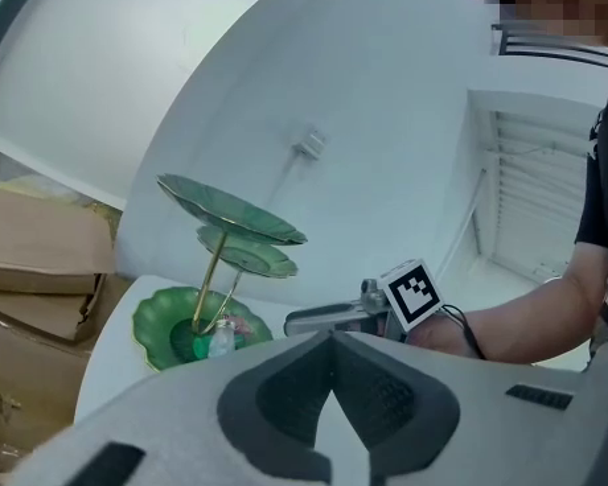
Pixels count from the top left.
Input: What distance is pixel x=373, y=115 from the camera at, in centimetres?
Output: 63.6 cm.
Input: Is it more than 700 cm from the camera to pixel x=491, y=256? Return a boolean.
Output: False
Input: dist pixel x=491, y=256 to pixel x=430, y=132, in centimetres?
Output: 505.9 cm.
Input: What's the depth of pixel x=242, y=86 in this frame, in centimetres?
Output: 40.4 cm.
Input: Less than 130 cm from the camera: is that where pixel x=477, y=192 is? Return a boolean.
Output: False
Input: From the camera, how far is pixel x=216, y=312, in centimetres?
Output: 38.8 cm.
